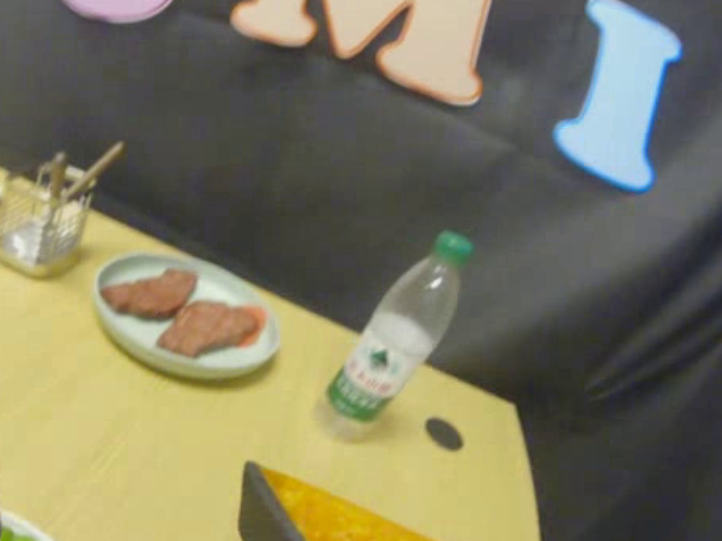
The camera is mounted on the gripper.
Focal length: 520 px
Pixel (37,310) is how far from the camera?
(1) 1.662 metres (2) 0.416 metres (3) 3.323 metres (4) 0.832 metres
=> (2) 0.416 metres
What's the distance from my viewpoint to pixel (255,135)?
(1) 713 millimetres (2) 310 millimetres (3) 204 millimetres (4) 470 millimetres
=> (1) 713 millimetres
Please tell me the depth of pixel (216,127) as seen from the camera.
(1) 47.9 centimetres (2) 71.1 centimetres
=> (2) 71.1 centimetres
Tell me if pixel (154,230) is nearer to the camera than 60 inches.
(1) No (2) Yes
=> (2) Yes
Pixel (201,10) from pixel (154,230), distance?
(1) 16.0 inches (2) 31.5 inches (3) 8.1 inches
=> (1) 16.0 inches
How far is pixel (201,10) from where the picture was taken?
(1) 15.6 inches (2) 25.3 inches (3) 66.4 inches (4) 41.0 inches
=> (2) 25.3 inches
